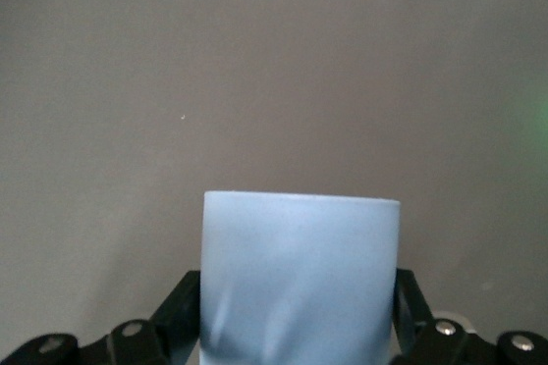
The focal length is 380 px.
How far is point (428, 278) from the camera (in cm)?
58.3
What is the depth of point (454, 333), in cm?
10.6
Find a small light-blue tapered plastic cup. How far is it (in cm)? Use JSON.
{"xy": [298, 267], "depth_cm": 11.1}
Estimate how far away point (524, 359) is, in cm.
9.4
